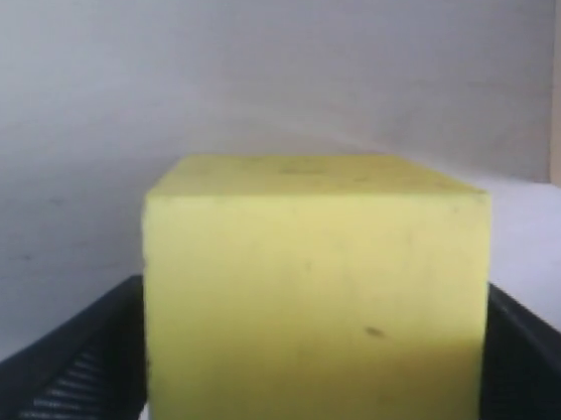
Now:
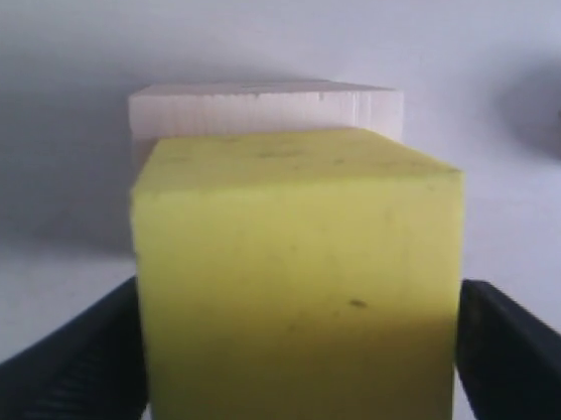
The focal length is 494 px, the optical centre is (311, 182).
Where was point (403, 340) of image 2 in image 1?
moved
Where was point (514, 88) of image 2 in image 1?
out of view
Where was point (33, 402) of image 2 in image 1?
on the gripper
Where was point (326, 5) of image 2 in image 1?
out of view
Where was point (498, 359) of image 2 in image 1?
on the gripper
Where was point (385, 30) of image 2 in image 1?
out of view
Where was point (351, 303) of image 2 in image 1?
moved
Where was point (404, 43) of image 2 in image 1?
out of view
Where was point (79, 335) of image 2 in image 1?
on the gripper
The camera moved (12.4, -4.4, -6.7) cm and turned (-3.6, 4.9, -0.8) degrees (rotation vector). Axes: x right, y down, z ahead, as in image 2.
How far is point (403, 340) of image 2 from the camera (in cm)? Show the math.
Same point in image 1: it moved, so can't triangulate
Estimated depth ≈ 9.7 cm
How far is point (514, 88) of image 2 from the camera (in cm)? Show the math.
Same point in image 1: out of view, so can't triangulate
Estimated depth ≈ 24.2 cm
